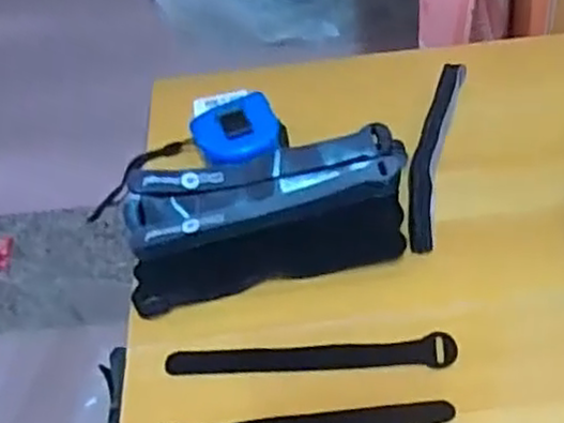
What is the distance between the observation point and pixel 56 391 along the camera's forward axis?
1085 millimetres

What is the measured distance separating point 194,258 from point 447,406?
24.0 cm

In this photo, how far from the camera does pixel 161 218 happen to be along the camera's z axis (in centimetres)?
58.8

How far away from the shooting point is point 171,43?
5.318 ft

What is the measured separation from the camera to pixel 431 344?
0.510m

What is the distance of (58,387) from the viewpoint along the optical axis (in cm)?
108.8

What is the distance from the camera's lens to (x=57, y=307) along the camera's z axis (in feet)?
4.022

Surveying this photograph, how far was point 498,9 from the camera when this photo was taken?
92.7cm

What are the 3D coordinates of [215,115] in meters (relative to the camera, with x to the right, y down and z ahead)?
(-0.050, -0.076, 0.652)

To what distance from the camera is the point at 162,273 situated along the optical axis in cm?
59.5

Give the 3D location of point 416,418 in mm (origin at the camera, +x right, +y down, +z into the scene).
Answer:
(87, 135, 475)

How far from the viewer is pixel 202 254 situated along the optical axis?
62.1 centimetres

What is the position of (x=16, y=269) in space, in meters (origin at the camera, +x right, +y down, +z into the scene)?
(-0.408, 0.098, 1.290)
